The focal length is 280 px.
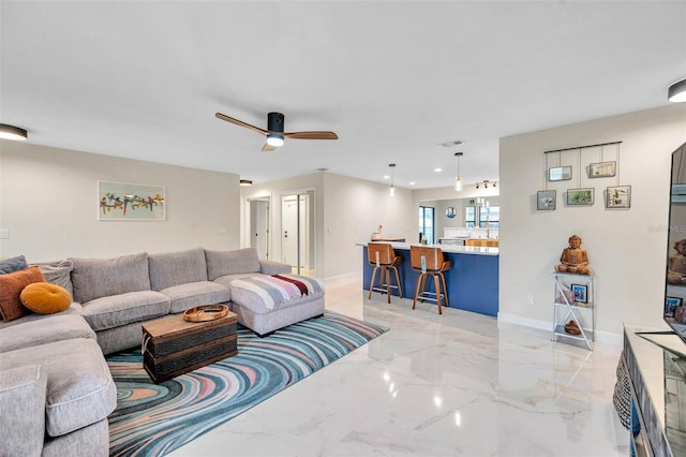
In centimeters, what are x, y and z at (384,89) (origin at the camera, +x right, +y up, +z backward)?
(33, 112, -228)

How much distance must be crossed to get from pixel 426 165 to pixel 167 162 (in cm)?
459

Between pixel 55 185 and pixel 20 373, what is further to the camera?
pixel 55 185

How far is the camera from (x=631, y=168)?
2.75 metres

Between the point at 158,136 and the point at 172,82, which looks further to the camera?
the point at 158,136

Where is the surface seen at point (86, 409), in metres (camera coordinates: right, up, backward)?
(-1.20, -0.85, -1.33)

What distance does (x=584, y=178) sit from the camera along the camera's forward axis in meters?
2.99

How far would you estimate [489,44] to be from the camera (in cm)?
170

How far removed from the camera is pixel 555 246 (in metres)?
3.19

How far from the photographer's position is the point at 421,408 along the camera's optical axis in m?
1.90

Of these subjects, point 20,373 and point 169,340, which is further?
point 169,340

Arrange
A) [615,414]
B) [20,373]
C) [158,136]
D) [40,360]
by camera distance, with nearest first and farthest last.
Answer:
[20,373] → [40,360] → [615,414] → [158,136]

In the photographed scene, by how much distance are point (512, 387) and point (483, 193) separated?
6064mm

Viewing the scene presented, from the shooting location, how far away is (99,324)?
2.52 metres

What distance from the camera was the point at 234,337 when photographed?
2.60 metres

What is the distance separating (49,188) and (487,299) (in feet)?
20.5

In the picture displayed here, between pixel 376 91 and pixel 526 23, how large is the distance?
1062 millimetres

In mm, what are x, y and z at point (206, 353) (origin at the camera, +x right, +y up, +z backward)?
(-1176, -1075, -2434)

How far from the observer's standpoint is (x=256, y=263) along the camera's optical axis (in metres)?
4.34

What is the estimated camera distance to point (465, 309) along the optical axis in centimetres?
407

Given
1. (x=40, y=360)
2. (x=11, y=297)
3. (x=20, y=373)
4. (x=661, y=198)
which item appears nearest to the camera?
(x=20, y=373)

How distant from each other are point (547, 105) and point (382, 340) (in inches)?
109

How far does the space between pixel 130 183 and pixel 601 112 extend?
6.30 metres
